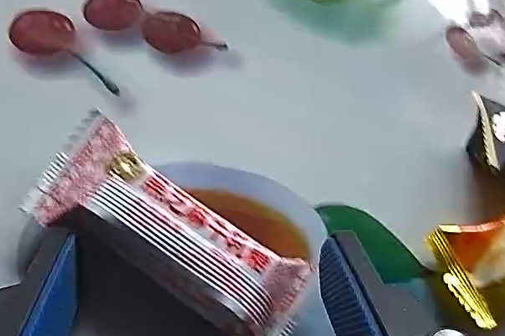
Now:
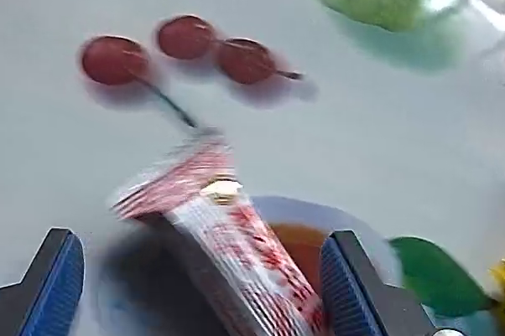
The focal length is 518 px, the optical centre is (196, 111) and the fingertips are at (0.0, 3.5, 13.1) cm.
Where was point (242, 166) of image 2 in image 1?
[159, 134]
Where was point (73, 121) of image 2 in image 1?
[1, 90]
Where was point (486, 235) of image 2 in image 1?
[420, 203]
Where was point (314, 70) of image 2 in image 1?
[243, 41]
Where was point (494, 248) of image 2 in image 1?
[428, 216]
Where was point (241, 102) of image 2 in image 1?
[164, 71]
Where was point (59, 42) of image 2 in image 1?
out of view
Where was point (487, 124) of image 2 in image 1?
[422, 96]
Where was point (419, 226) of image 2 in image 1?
[348, 194]
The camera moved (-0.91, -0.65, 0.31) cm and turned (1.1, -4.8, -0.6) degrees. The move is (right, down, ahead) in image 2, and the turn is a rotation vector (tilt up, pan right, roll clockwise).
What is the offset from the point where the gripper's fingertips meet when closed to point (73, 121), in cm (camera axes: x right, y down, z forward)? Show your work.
In image 1: (1, 90)
Lens distortion: too large to triangulate
Depth by eye ≈ 14.3 cm
Right of the camera = (x − centre x) × depth / focal length = (73 − 196) × 14.3 / 518 = -3.4 cm
Down from the camera = (y − centre y) × depth / focal length = (121 − 111) × 14.3 / 518 = 0.3 cm
Offset = (right, down, depth) − fingertips = (-3.4, 0.3, 14.3) − (0.0, 3.5, 13.1) = (-3.4, -3.2, 1.2) cm
Between the fingers? no
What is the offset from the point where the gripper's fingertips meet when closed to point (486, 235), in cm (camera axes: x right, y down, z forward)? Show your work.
In image 1: (420, 203)
Lens distortion: too large to triangulate
Depth by eye ≈ 15.1 cm
Right of the camera ≈ 9.8 cm
Down from the camera ≈ 4.2 cm
Offset = (right, down, depth) − fingertips = (9.8, 4.2, 15.1) − (0.0, 3.5, 13.1) = (9.8, 0.7, 2.0) cm
Between the fingers? no
